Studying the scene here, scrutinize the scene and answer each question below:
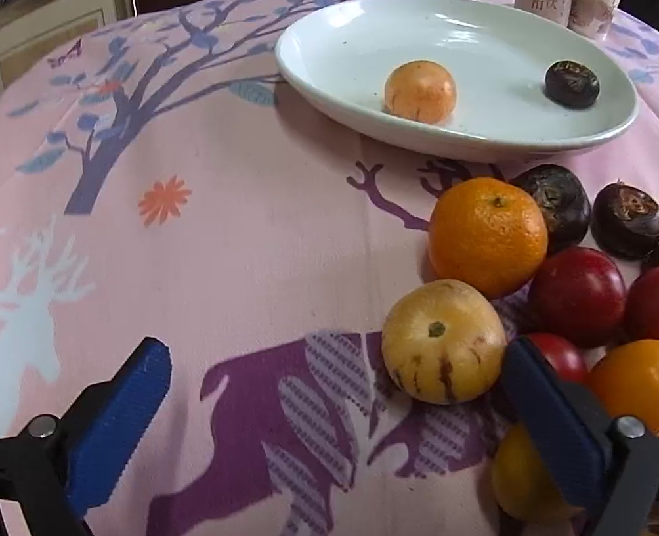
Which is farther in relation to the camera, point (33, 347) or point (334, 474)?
point (33, 347)

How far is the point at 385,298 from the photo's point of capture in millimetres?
158

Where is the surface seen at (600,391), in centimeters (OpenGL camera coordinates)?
(8.4, -4.1, -10.2)

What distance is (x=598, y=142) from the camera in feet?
0.522

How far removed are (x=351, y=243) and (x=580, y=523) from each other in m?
0.147

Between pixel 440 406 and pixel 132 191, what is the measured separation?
0.635 feet

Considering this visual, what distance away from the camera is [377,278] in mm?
164

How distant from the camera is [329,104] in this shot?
0.186 meters

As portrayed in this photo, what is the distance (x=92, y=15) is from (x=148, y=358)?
115.5 cm

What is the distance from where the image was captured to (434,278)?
16.2cm

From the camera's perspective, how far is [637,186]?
7.38 inches

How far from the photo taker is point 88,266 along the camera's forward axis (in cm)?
17.9

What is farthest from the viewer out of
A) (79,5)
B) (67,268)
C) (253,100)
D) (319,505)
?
(79,5)

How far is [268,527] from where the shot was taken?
4.28 inches

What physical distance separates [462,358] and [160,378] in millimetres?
87

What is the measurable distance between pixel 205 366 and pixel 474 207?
0.114m

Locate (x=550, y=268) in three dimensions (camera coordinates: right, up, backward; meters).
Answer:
(0.078, -0.002, -0.128)

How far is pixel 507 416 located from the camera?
125 millimetres

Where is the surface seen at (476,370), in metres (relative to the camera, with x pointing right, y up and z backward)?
(0.043, -0.031, -0.110)

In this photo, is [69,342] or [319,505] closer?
[319,505]

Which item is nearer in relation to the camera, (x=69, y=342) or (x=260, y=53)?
(x=69, y=342)

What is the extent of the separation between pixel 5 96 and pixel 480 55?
1.727 feet

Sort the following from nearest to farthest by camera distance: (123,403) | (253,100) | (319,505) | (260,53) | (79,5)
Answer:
(123,403), (319,505), (253,100), (260,53), (79,5)
